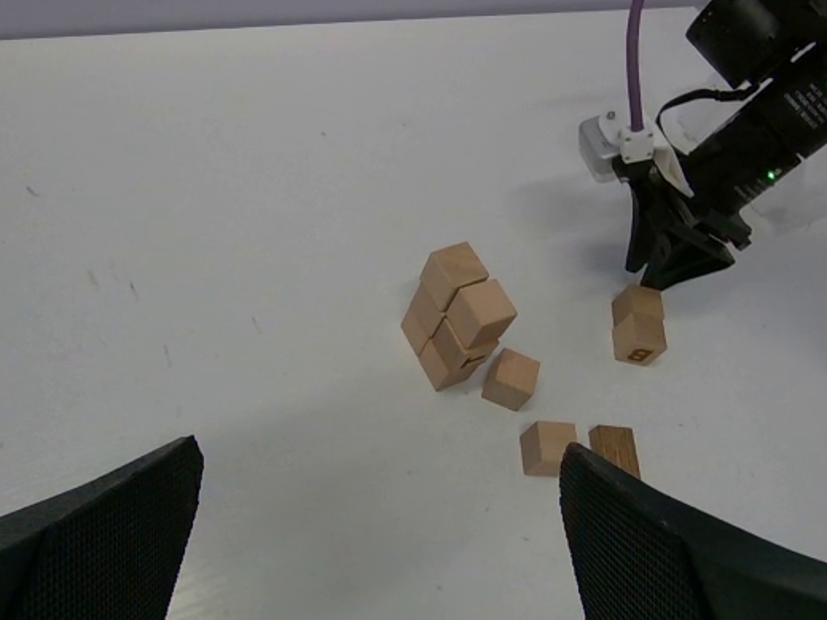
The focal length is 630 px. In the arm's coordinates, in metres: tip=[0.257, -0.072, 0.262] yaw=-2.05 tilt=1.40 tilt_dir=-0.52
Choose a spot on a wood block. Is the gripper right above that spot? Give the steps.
Wood block: pixel (510, 381)
Where the gripper would land: (287, 613)
Error right in the picture ≈ 0.139 m
Error up in the picture ≈ 0.159 m
Picture right, in the arm's axes = (cos(yaw), sin(yaw)) = (cos(-2.05), sin(-2.05)) = (-0.461, -0.887)
Picture up, in the arm's axes = (-sin(yaw), cos(yaw)) = (0.887, -0.461)
Move = error right × picture right + error up × picture up = 0.139 × (-0.461, -0.887) + 0.159 × (0.887, -0.461) = (0.077, -0.197) m
Goal = tip + move = (0.257, -0.072) + (0.077, -0.197) = (0.334, -0.269) m
Length of the move = √(0.077² + (-0.197)²) = 0.212 m
Lined up (within 0.02 m)? 0.212 ≥ 0.02, so no
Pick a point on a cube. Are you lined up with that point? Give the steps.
Cube: pixel (483, 310)
Where the gripper would land: (287, 613)
Error right in the picture ≈ 0.098 m
Error up in the picture ≈ 0.174 m
Picture right, in the arm's axes = (cos(yaw), sin(yaw)) = (cos(-2.05), sin(-2.05)) = (-0.461, -0.887)
Picture up, in the arm's axes = (-sin(yaw), cos(yaw)) = (0.887, -0.461)
Move = error right × picture right + error up × picture up = 0.098 × (-0.461, -0.887) + 0.174 × (0.887, -0.461) = (0.109, -0.167) m
Goal = tip + move = (0.257, -0.072) + (0.109, -0.167) = (0.366, -0.239) m
Length of the move = √(0.109² + (-0.167)²) = 0.199 m
Lined up (within 0.02 m)? 0.199 ≥ 0.02, so no
